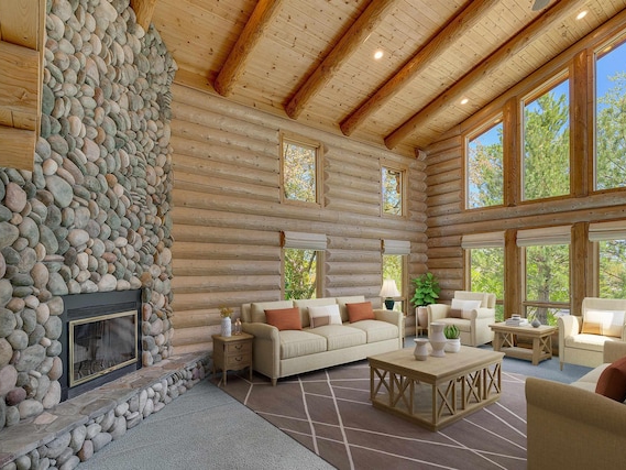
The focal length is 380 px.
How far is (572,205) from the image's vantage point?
623 cm

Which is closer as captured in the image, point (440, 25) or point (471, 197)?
point (440, 25)

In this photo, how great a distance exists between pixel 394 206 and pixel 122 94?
5606 millimetres

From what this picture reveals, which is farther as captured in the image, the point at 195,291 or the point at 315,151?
the point at 315,151

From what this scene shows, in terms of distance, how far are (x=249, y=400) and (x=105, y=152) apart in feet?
9.80

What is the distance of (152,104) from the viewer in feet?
15.4

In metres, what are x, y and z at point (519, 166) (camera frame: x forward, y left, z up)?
(7.06, -3.91, 1.29)

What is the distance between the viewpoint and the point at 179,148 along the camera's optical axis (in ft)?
17.0

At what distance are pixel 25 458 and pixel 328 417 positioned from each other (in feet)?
7.75

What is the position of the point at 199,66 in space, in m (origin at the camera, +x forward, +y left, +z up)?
(5.33, 1.57, 2.34)

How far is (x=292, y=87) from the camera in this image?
6099 mm

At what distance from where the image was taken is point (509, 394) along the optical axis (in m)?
4.26

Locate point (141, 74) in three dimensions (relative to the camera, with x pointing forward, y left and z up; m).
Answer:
(4.46, 1.98, 1.86)

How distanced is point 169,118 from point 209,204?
1.23 metres

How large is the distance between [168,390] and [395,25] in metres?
5.47

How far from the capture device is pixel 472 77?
6376mm

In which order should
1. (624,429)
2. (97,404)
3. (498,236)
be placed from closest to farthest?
(624,429), (97,404), (498,236)

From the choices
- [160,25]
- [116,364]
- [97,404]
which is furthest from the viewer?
[160,25]

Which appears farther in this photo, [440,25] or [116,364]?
[440,25]

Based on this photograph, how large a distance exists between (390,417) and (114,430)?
2491 millimetres

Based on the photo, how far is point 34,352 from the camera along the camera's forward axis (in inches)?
120

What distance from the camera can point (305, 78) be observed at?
5.97 m

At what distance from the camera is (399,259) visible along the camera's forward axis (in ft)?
26.9
